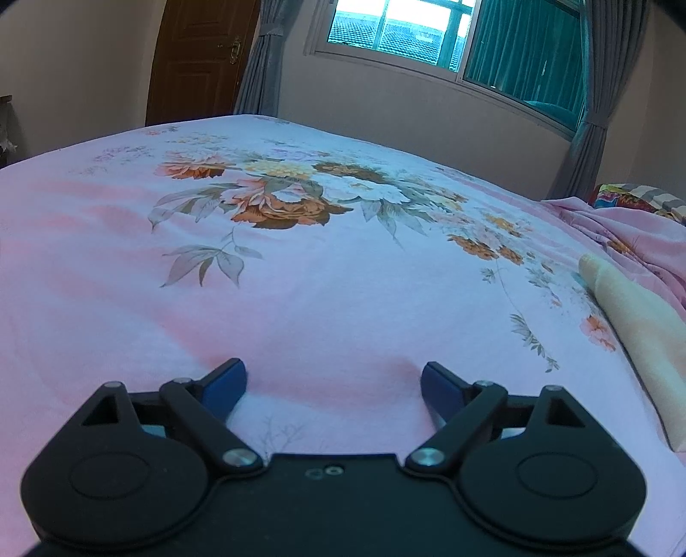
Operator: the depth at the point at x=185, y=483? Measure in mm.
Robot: 48
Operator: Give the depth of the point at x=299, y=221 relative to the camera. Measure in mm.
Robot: 268
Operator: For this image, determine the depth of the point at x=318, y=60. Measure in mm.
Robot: 1436
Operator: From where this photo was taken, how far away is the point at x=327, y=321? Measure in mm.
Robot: 166
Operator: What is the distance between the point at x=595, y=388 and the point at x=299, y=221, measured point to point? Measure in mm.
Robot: 270
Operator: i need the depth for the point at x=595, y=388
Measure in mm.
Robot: 160
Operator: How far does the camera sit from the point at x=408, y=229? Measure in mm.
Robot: 309
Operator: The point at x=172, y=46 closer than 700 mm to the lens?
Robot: no
